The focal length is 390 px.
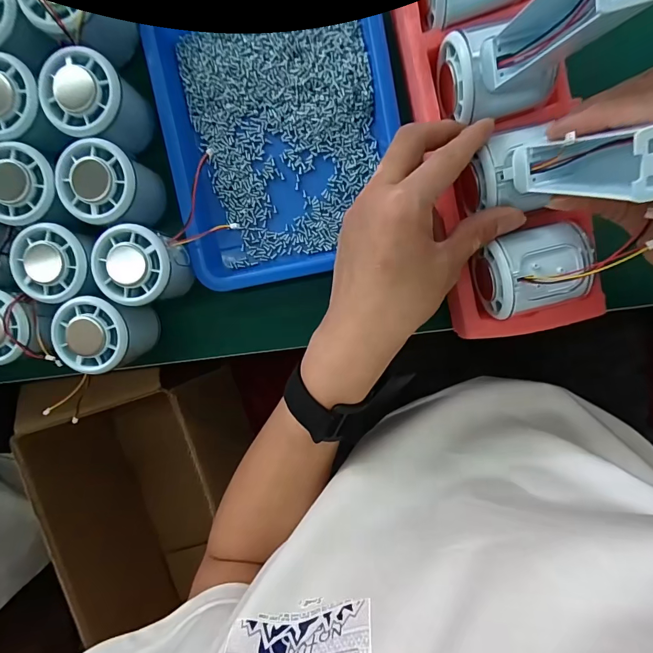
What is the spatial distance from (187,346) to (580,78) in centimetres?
43.7

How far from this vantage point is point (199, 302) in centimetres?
34.7

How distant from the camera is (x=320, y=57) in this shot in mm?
290

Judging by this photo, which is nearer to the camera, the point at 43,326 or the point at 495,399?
the point at 43,326

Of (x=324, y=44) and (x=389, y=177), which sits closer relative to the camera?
(x=389, y=177)

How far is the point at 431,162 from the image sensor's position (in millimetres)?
214

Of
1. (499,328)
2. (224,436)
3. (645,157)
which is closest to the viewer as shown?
(645,157)

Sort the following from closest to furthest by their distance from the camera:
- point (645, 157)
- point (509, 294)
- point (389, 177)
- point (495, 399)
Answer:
point (645, 157) < point (389, 177) < point (509, 294) < point (495, 399)

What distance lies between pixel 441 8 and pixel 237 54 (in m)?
0.150

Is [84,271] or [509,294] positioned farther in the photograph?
[84,271]

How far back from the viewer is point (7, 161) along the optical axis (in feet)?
0.887

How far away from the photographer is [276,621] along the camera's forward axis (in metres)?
0.191

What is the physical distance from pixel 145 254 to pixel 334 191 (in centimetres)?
15.0

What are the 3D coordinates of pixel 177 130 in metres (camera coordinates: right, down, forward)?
(-0.114, -0.150, 0.295)

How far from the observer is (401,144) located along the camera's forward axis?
22.6cm

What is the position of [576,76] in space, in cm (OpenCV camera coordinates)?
(22.7, -22.7, 35.1)

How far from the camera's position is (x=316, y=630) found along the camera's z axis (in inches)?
7.01

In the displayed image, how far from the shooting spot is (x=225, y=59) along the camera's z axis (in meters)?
0.297

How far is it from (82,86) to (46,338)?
0.179 metres

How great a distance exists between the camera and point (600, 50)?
0.332m

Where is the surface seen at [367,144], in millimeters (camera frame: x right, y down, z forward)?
(32, -141, 301)

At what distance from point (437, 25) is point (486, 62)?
0.051 metres

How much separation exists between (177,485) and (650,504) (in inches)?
26.77
